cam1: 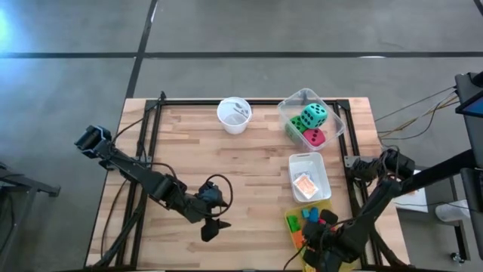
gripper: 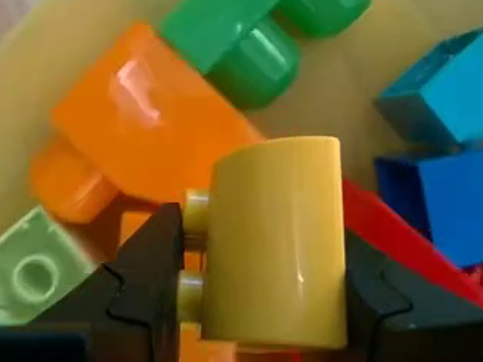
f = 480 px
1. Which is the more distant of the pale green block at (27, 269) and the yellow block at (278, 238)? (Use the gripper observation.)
pale green block
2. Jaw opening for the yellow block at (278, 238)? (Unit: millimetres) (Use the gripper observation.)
23
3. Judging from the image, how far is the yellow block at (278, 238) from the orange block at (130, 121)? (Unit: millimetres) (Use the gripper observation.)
67
